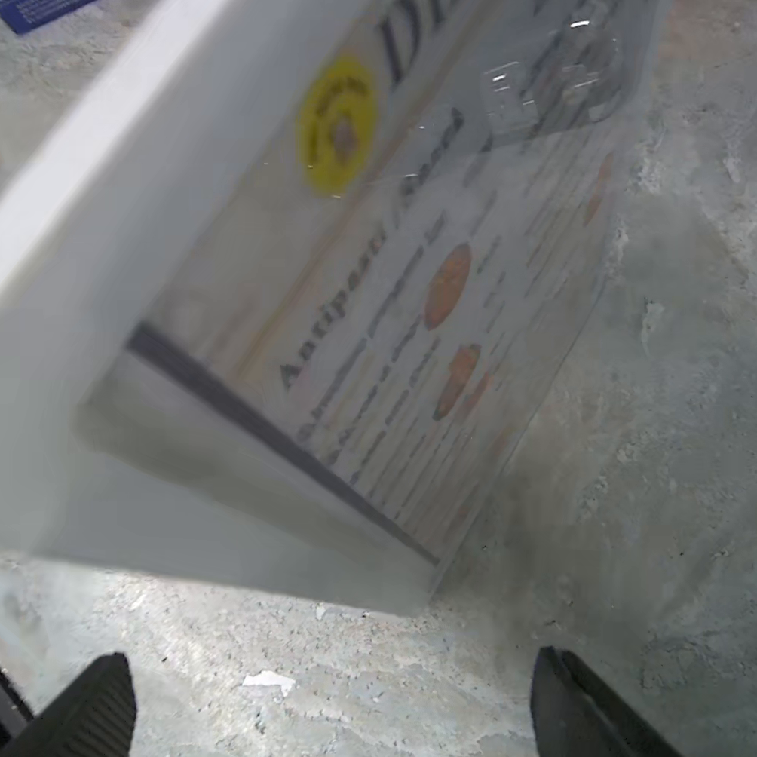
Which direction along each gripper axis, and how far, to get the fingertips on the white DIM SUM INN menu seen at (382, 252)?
Right: 0.4in, up: 2.7in, forward: 1.2in
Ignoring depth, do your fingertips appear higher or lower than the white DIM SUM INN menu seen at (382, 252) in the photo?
Lower
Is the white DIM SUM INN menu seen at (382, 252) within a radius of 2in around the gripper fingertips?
No
